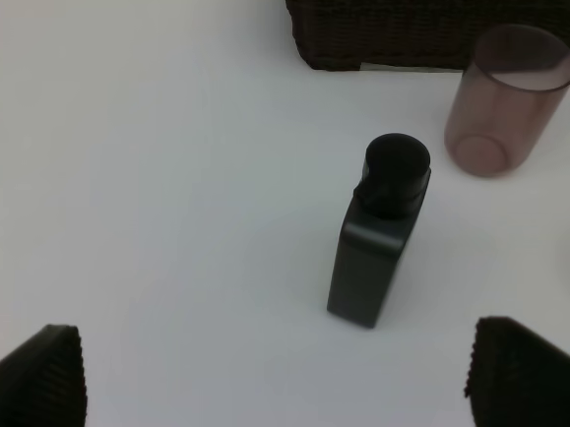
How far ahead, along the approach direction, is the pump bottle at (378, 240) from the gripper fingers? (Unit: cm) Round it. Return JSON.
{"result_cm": 16}

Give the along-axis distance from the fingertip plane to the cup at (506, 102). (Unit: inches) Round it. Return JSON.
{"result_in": 11}

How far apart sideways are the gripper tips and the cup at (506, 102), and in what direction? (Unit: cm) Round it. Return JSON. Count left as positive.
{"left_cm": -15}

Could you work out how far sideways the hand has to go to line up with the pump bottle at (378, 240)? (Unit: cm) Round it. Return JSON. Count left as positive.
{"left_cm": -6}

